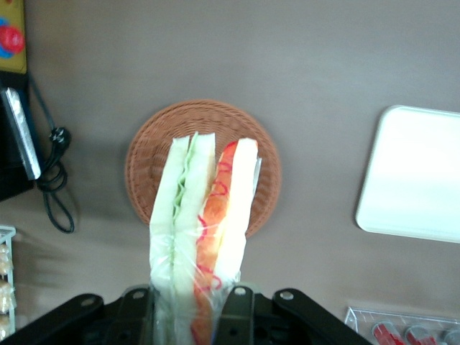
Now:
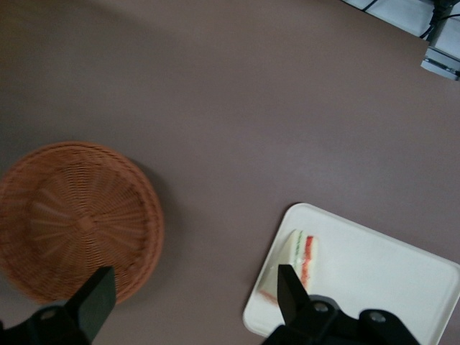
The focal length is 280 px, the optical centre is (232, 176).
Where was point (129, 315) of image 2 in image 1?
[257, 241]
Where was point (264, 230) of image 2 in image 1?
[362, 141]
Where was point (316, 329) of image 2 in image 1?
on the gripper
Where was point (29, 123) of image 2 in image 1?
[125, 99]
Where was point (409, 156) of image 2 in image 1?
out of view
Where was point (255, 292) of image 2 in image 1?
[363, 198]
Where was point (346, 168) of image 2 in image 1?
[434, 60]
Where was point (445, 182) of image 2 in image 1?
out of view
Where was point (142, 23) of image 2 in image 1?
out of view
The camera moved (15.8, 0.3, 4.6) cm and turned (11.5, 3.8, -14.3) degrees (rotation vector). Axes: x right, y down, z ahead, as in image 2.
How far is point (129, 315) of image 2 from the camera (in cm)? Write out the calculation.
Same point in image 1: (257, 241)
Lens distortion: small
Without the rotation = (257, 241) rotated by (-11.5, -3.8, 14.3) degrees = (214, 305)
Disparity in x = 214 - 129 = 85 px
Pixels from centre = 214 - 232 = -18 px
Depth = (focal length · move right - pixels from centre · move ahead) / disparity = (280 · 15.8 - (-18) · 4.6) / 85 = (4424 - (-82.8)) / 85 = 4506.8 / 85 = 53.0 cm
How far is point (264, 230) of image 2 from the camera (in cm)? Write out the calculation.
Same point in image 1: (362, 141)
Lens distortion: small
Without the rotation = (362, 141) rotated by (-11.5, -3.8, 14.3) degrees = (338, 227)
Disparity in x = 338 - 264 = 74 px
Pixels from centre = 338 - 232 = 106 px
Depth = (focal length · move right - pixels from centre · move ahead) / disparity = (280 · 15.8 - 106 · 4.6) / 74 = (4424 - 487.6) / 74 = 3936.4 / 74 = 53.2 cm
